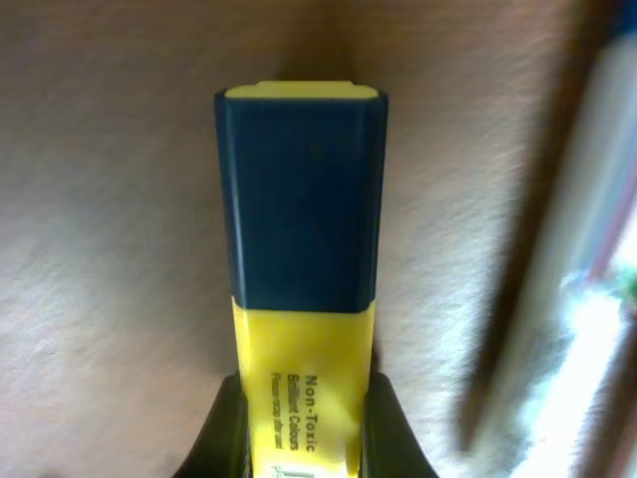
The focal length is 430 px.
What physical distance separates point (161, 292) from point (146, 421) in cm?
4.4

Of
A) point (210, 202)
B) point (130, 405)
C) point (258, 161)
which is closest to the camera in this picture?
point (258, 161)

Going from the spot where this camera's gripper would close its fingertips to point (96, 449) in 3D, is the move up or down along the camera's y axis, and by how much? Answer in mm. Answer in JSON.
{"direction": "down", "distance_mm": 26}

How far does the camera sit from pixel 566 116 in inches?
2.76

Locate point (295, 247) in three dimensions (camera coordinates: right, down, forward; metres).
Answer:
(-0.004, 0.001, 0.065)

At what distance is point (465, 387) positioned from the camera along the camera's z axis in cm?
9.8

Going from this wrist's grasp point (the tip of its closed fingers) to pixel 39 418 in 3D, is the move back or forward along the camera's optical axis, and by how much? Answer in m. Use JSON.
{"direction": "forward", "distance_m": 0.023}

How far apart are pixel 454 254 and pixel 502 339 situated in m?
0.023

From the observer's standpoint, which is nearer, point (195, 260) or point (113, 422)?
point (195, 260)

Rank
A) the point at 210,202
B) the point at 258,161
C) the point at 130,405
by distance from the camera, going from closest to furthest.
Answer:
the point at 258,161, the point at 210,202, the point at 130,405

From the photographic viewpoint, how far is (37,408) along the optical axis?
0.380ft

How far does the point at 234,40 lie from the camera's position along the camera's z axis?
6.9 cm

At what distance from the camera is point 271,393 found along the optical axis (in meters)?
0.076

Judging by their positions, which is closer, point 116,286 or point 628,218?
point 628,218

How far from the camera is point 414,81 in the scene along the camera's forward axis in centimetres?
7.0

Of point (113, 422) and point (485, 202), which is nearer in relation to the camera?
point (485, 202)

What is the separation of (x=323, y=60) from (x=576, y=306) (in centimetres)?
5.7

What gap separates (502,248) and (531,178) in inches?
0.56

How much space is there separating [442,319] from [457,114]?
42 mm

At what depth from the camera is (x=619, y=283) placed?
0.067 metres

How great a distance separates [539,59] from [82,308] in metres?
0.104

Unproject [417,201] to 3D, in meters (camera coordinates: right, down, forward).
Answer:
(0.018, -0.007, 0.080)

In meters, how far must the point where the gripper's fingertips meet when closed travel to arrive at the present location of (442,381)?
0.031

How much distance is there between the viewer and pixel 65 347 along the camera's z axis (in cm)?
10.4

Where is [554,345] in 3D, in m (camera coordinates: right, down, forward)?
(0.040, 0.018, 0.074)

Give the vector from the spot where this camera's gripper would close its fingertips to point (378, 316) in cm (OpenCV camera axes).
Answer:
(1.5, -1.8, -0.3)

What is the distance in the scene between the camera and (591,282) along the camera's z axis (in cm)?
6.8
